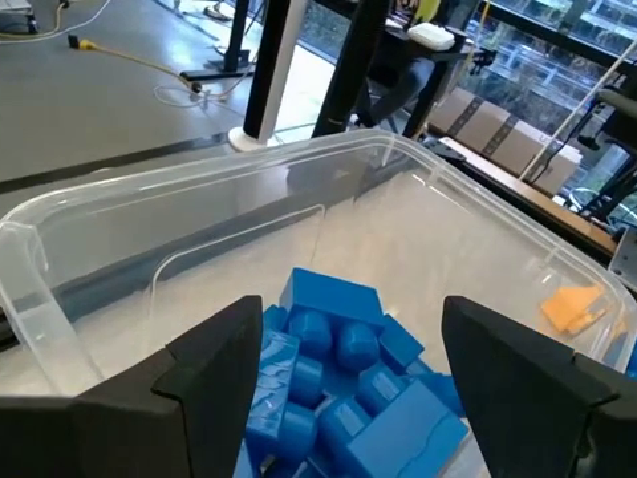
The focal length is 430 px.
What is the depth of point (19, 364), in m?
0.257
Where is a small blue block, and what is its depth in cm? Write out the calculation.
Pixel: (356, 339)
Opposite edges: (358, 321), (358, 371)
Size in pixels = 371 - 321 = 50 px
Physical size ≈ 3.1 cm
Distance = focal length * physical size / size in pixels = 430 * 3.1 / 50 = 26.7 cm
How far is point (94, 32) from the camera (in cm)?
279.1
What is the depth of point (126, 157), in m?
1.896
